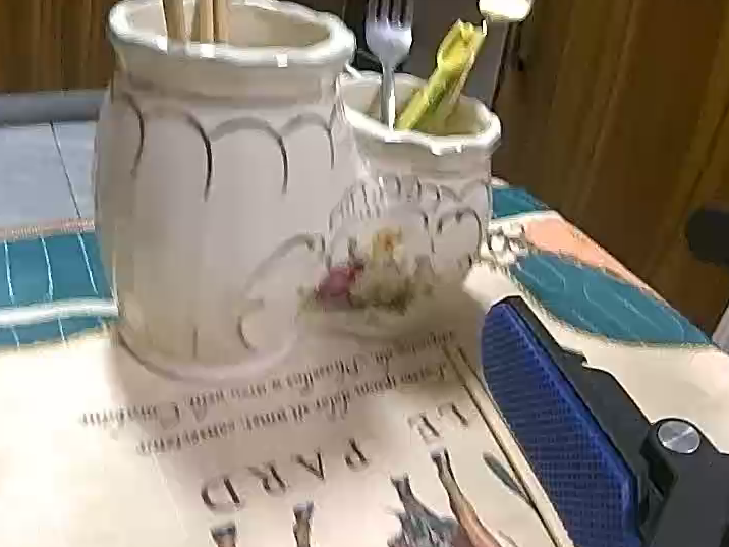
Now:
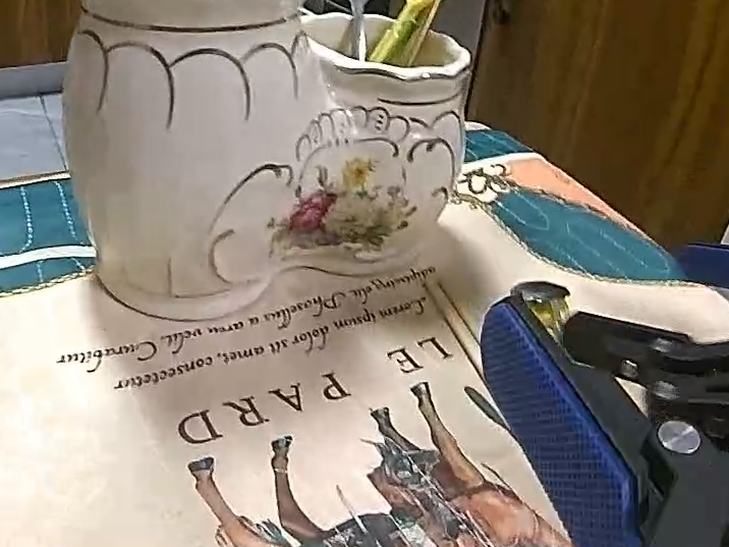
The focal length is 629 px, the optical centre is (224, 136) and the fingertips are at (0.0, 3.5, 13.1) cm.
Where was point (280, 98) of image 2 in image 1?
[317, 171]
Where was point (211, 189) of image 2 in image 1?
[243, 259]
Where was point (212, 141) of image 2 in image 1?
[247, 211]
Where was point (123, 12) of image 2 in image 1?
[162, 78]
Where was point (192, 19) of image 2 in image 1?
[232, 89]
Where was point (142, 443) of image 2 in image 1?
[163, 508]
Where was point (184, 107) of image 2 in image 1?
[221, 177]
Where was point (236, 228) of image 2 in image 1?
[266, 298]
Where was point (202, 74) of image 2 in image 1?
[240, 145]
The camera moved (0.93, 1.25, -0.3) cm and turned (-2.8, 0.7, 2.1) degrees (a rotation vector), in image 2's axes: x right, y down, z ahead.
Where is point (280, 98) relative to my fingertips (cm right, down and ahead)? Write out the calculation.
Match in image 1: (317, 171)
Lens distortion: small
Corrected for the turn = (317, 171) rotated by (2.8, -0.7, -2.1) degrees = (310, 137)
Parallax in y = 137 - 98 = 39 px
Pixels from centre = 137 - 136 = 1 px
Depth = (focal length * move down - pixels from centre * move ahead) / parallax = (629 * 1.25 - 1 * (-0.3)) / 39 = (786.25 - (-0.3)) / 39 = 786.55 / 39 = 20.2 cm
Right of the camera = (x - centre x) * depth / focal length = (280 - 224) * 20.2 / 629 = 1.8 cm
Down from the camera = (y - centre y) * depth / focal length = (98 - 136) * 20.2 / 629 = -1.2 cm
Offset = (right, down, depth) - fingertips = (1.8, -1.2, 20.2) - (0.0, 3.5, 13.1) = (1.8, -4.7, 7.1) cm
Between the fingers? no
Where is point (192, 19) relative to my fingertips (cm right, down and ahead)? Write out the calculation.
Match in image 1: (232, 89)
Lens distortion: small
Corrected for the turn = (232, 89) rotated by (2.8, -0.7, -2.1) degrees = (222, 58)
Parallax in y = 58 - 19 = 39 px
Pixels from centre = 58 - 136 = -78 px
Depth = (focal length * move down - pixels from centre * move ahead) / parallax = (629 * 1.25 - (-78) * (-0.3)) / 39 = (786.25 - 23.4) / 39 = 762.85 / 39 = 19.6 cm
Right of the camera = (x - centre x) * depth / focal length = (192 - 224) * 19.6 / 629 = -1.0 cm
Down from the camera = (y - centre y) * depth / focal length = (19 - 136) * 19.6 / 629 = -3.6 cm
Offset = (right, down, depth) - fingertips = (-1.0, -3.6, 19.6) - (0.0, 3.5, 13.1) = (-1.0, -7.1, 6.5) cm
Between the fingers? no
